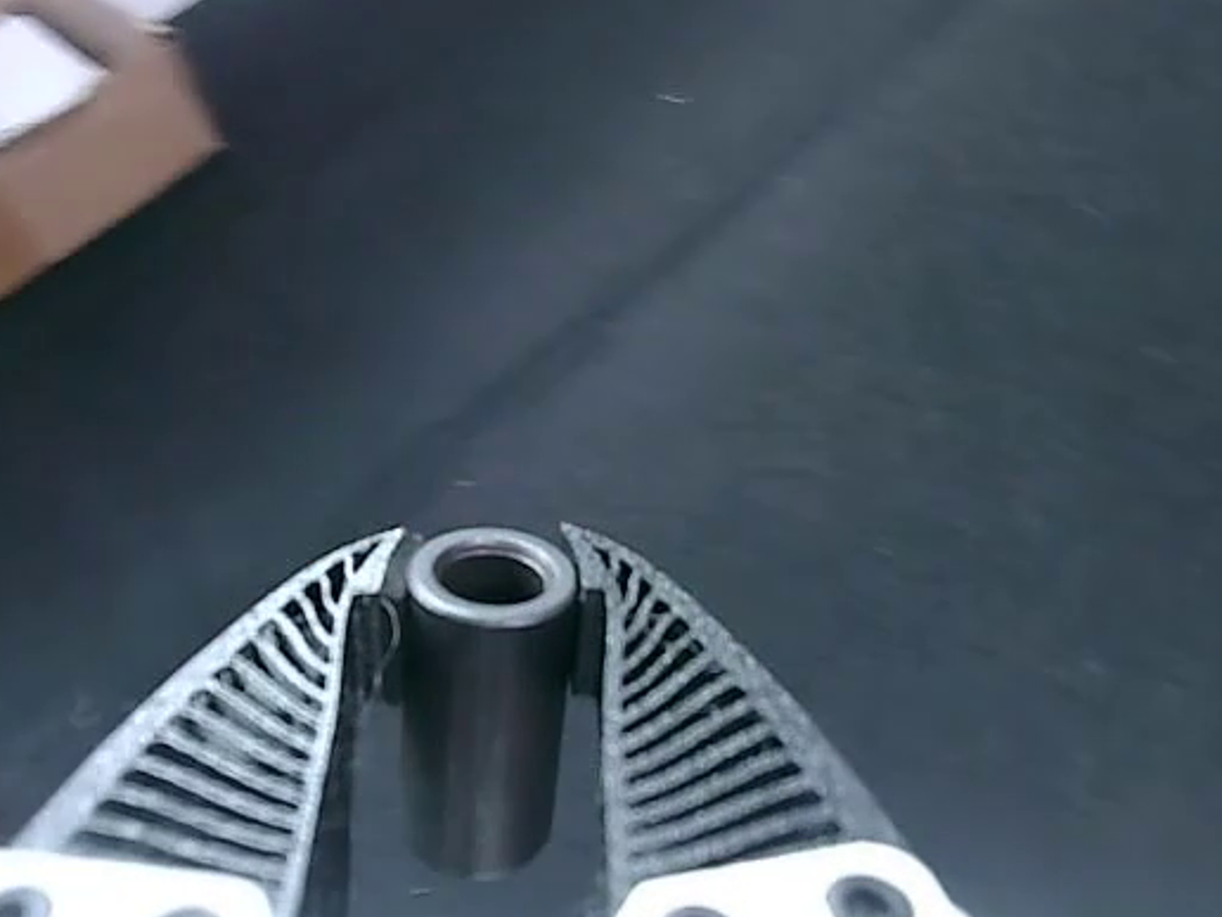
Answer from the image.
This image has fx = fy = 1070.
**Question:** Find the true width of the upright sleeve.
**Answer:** approx. 20 mm

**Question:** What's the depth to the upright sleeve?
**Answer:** approx. 121 mm

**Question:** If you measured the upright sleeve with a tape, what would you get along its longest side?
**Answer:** approx. 42 mm

